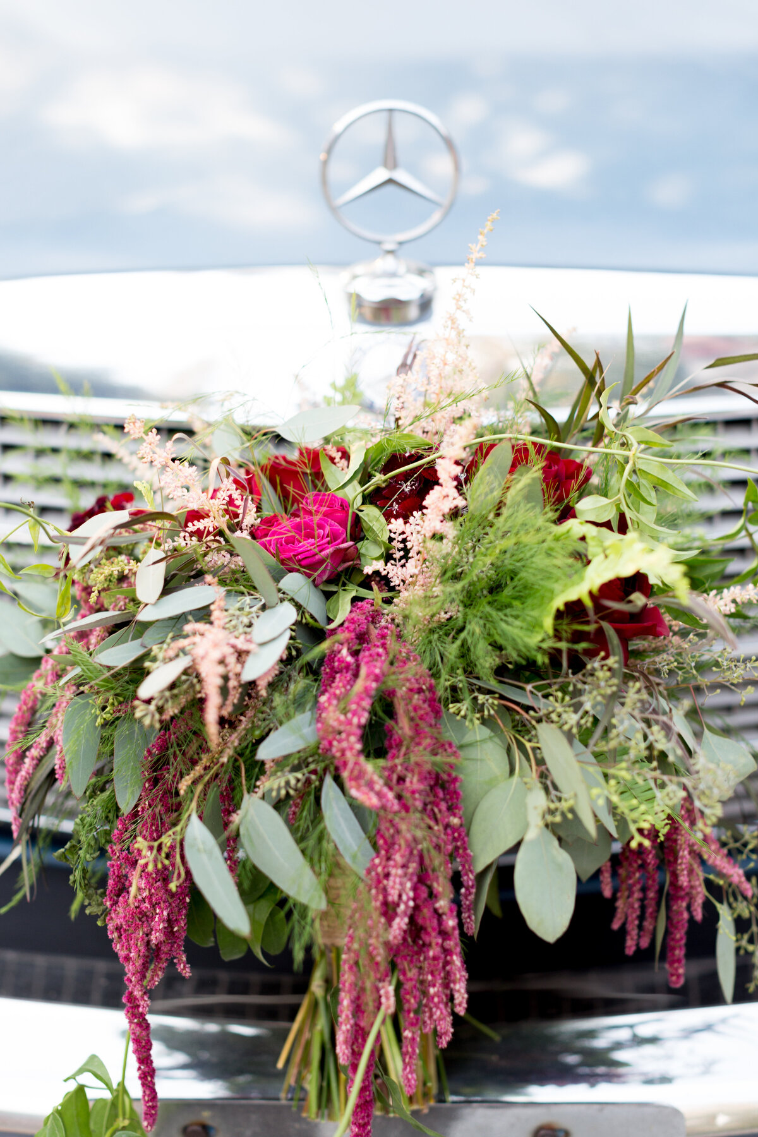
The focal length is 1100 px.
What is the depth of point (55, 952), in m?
0.52
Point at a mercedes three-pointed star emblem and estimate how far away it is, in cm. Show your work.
Position in the image: (390, 173)
Edge pixels: (381, 100), (399, 244)
Span in pixels = √((399 − 381)² + (244 − 100)²) = 145 px
Physical span ≈ 7.5 cm
Depth = focal length × physical span / span in pixels = 1100 × 7.5 / 145 = 56.9 cm
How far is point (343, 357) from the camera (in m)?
0.51
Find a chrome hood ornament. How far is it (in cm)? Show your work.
Position in the image: (389, 270)
Edge pixels: (389, 99), (391, 322)
Span in pixels = √((391 − 389)² + (322 − 99)²) = 223 px
Physical span ≈ 11.5 cm
Depth = focal length × physical span / span in pixels = 1100 × 11.5 / 223 = 56.7 cm
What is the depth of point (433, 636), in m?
0.33
